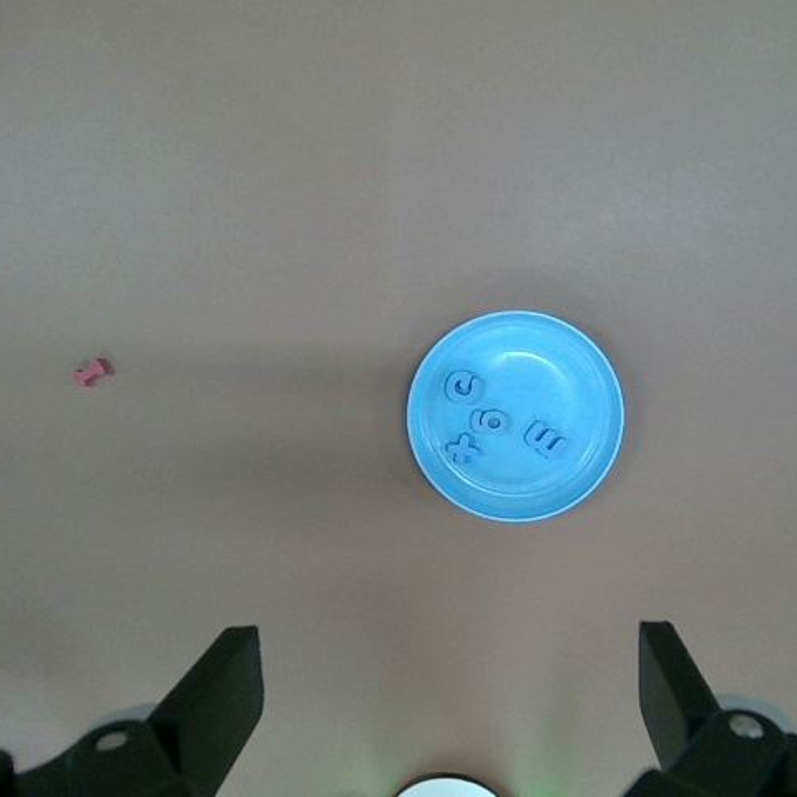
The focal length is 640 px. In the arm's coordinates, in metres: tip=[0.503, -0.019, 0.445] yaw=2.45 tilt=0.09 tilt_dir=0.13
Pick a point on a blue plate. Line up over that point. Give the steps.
Blue plate: pixel (515, 405)
Where the gripper would land: (503, 380)
Offset right in the image ≈ 0.011 m
Offset up in the image ≈ -0.024 m
Image right, in the arm's axes = (cos(yaw), sin(yaw)) = (cos(2.45), sin(2.45)) = (-0.770, 0.638)
Image up, in the arm's axes = (-sin(yaw), cos(yaw)) = (-0.638, -0.770)
Move = offset right · image right + offset up · image up = 0.011 · (-0.770, 0.638) + (-0.024) · (-0.638, -0.770) = (0.007, 0.025) m
New position = tip + move = (0.503, -0.019) + (0.007, 0.025) = (0.510, 0.006) m
Distance to move = √(0.007² + 0.025²) = 0.026 m
Already lined up (within 0.02 m)? 0.026 ≥ 0.02, so no
